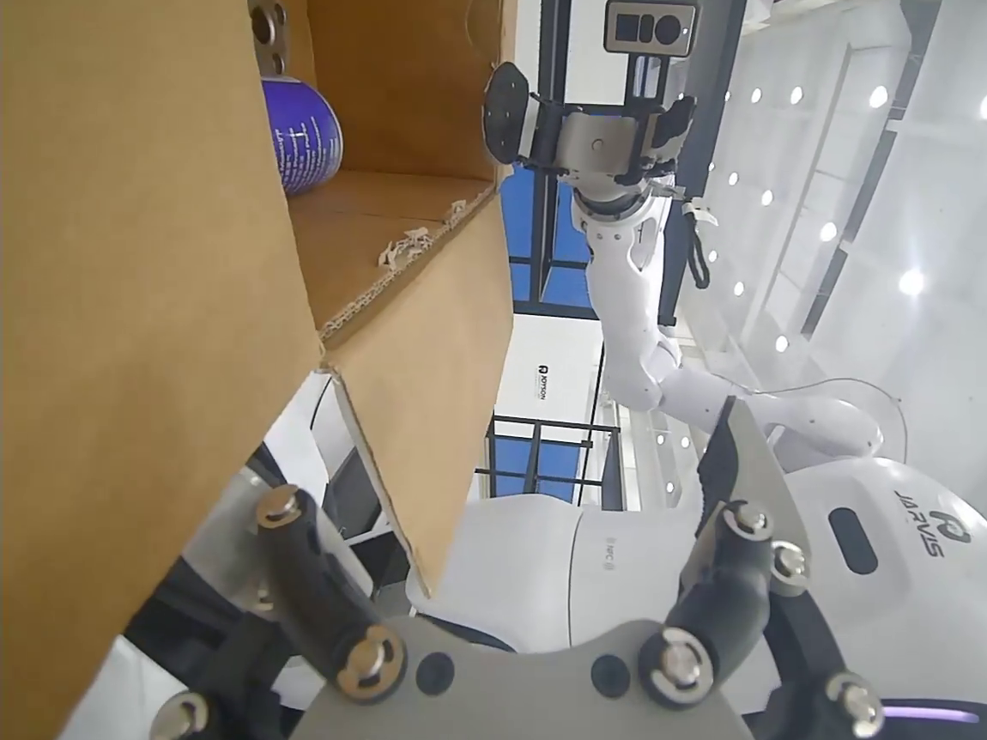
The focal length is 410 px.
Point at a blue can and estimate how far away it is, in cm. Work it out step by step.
Pixel: (306, 136)
Opposite edges: (296, 80), (316, 185)
Apparent span = √((316 - 296)² + (185 - 80)²) = 107 px
Actual span ≈ 5.9 cm
Distance from the camera = focal length · actual span / apparent span = 410 · 5.9 / 107 = 22.6 cm
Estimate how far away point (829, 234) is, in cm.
451.1
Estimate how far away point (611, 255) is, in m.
0.457
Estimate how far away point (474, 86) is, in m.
0.342
